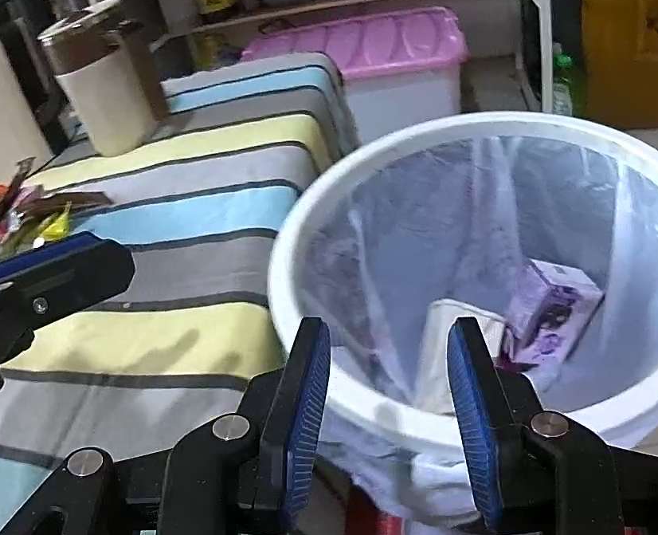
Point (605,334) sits 30 cm from the camera.
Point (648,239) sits 26 cm from the camera.
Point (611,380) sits 27 cm from the camera.
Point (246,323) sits 25 cm from the camera.
